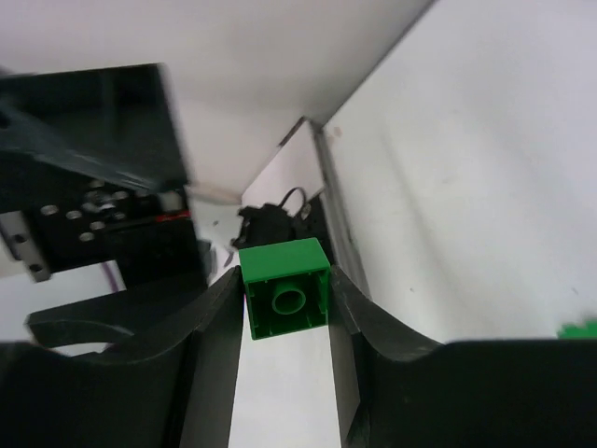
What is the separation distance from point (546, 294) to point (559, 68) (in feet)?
0.754

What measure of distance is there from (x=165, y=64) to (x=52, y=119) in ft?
1.856

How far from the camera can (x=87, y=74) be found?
160 mm

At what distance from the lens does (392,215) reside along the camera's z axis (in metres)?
0.508

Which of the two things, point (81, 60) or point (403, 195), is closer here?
point (403, 195)

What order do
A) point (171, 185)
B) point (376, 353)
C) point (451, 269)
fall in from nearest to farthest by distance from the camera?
1. point (376, 353)
2. point (171, 185)
3. point (451, 269)

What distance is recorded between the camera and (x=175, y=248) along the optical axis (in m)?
0.225

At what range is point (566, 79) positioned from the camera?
0.362 meters

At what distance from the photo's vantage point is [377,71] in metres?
0.621

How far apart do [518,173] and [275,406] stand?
19.52 inches

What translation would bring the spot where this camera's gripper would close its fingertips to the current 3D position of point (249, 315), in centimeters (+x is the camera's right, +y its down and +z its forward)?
(-1.3, 1.3, -1.4)

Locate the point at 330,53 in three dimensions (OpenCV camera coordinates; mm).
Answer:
(57, -322, 684)

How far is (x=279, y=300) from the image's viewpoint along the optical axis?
0.140m

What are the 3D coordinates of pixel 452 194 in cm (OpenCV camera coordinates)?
(18.1, -3.8, 43.5)

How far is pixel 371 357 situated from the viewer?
62mm

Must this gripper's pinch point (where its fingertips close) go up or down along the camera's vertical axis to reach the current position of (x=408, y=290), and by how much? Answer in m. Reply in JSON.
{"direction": "down", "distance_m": 0.059}

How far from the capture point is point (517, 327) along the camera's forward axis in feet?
1.115

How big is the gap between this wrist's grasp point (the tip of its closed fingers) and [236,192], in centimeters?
81.2

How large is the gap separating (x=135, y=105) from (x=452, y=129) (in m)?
0.406

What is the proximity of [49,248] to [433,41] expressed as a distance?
1.785 ft

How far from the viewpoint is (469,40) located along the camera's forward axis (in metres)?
0.476

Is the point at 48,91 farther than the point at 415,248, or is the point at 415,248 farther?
the point at 415,248

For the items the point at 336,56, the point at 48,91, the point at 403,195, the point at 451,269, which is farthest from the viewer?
the point at 336,56

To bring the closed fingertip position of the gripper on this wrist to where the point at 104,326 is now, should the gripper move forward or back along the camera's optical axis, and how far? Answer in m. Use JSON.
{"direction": "forward", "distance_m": 0.047}

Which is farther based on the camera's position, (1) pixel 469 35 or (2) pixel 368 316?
(1) pixel 469 35

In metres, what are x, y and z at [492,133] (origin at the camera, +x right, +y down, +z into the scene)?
(0.217, -0.106, 0.414)

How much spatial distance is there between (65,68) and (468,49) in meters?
0.638
